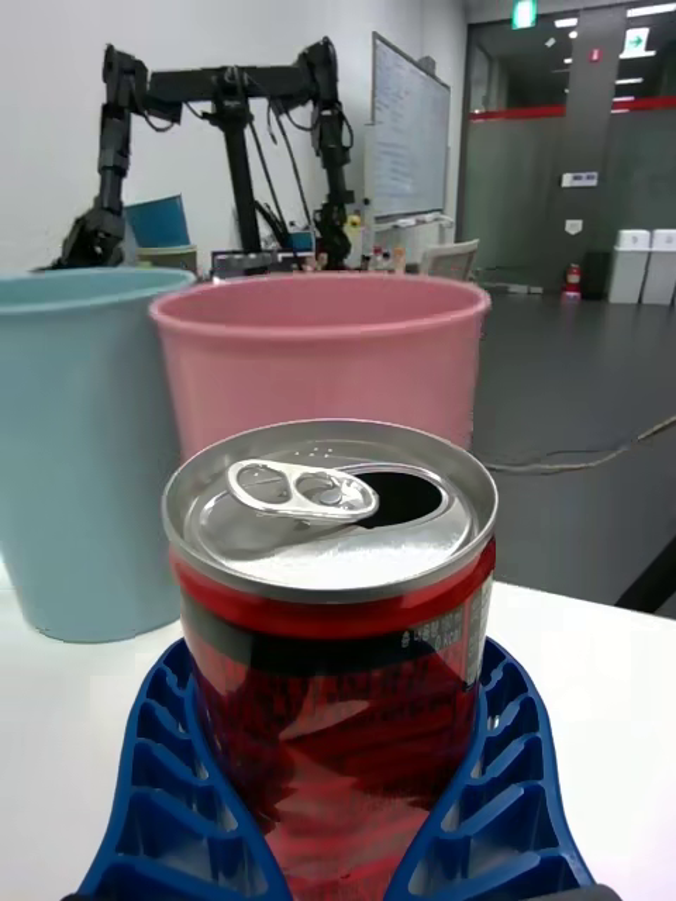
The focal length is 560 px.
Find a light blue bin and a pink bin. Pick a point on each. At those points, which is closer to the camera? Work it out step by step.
Light blue bin: at (88, 432), depth ≈ 30.5 cm
Pink bin: at (418, 352), depth ≈ 21.5 cm
Comparison: 21.5 < 30.5
Answer: pink bin
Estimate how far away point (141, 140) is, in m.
1.851
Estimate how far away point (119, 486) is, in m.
0.326
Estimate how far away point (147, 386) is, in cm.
31.8
